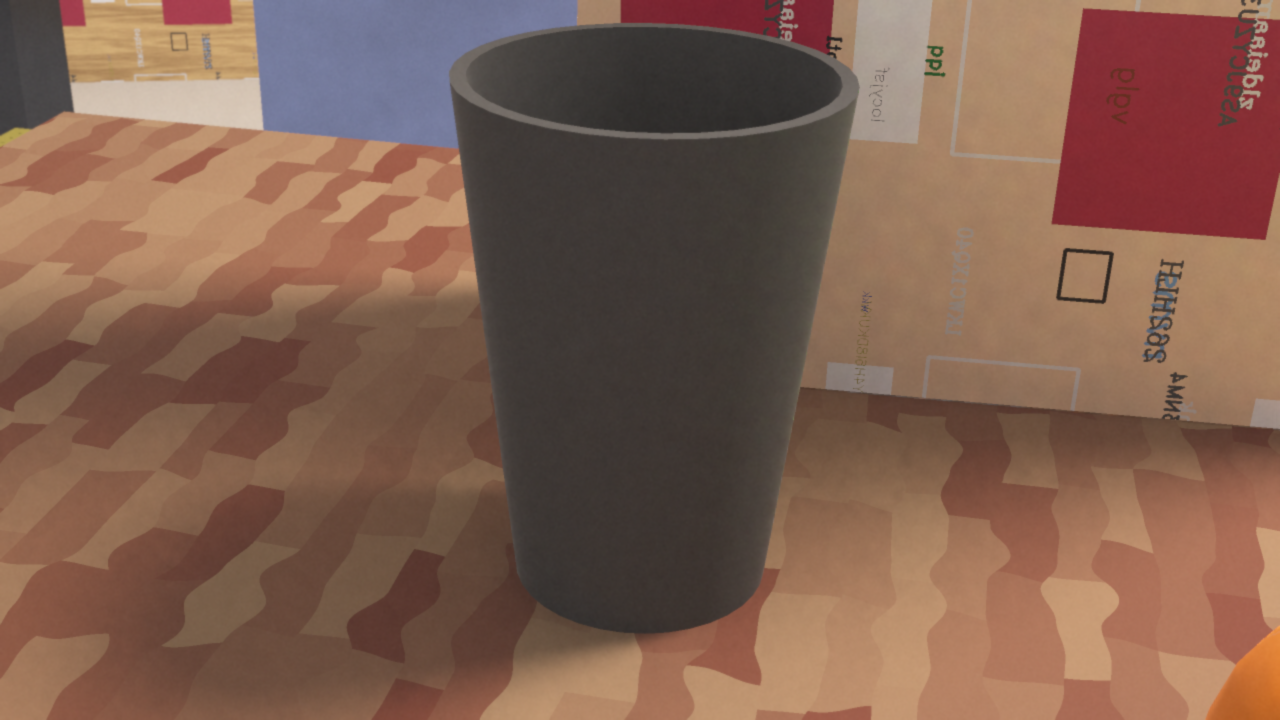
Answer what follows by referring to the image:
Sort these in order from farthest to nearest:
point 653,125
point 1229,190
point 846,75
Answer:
point 1229,190
point 653,125
point 846,75

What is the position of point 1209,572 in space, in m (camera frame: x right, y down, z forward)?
(0.119, 0.044, 0.335)

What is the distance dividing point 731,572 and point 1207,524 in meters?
0.12

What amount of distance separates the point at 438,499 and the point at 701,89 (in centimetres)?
10.7

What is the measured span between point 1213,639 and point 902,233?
0.12 metres

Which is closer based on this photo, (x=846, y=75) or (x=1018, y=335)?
(x=846, y=75)

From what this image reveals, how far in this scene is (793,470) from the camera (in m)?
0.37

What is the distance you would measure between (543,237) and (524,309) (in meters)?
0.02

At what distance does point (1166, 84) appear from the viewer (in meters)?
0.36

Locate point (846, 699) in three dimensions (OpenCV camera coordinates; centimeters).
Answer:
(3.8, 6.2, 29.4)

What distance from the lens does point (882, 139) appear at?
0.38 meters

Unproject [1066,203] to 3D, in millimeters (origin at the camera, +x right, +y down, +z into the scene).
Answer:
(100, -37, 375)

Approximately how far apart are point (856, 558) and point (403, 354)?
0.14 metres

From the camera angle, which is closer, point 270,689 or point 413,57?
point 270,689

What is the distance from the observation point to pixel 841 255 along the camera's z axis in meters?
0.39

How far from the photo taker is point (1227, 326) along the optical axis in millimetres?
382

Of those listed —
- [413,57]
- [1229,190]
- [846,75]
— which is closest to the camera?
[846,75]

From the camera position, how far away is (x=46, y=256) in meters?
0.47

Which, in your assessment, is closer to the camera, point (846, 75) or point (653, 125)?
point (846, 75)

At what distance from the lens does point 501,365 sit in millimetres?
296

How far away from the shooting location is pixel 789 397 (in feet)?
0.99

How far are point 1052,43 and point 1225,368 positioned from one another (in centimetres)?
9.2

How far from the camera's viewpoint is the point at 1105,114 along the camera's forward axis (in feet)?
1.20
